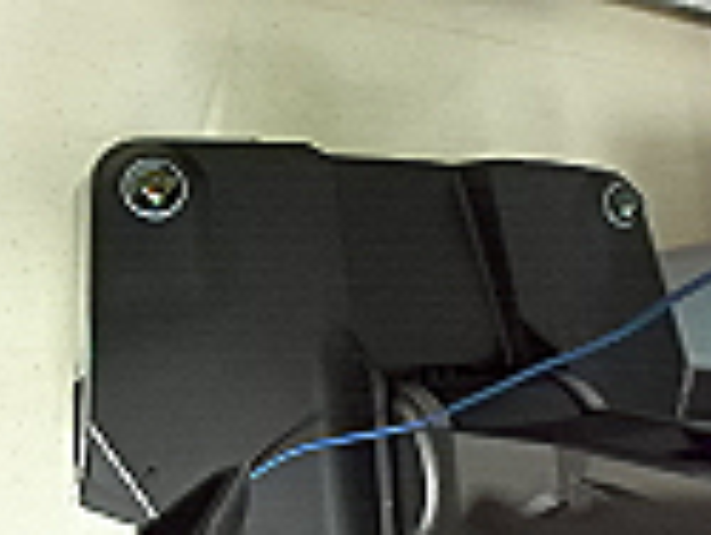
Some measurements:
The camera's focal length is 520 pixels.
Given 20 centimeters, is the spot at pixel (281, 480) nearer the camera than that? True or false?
false
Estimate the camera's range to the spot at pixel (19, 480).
approx. 61 centimeters
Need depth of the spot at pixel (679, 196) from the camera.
approx. 115 centimeters
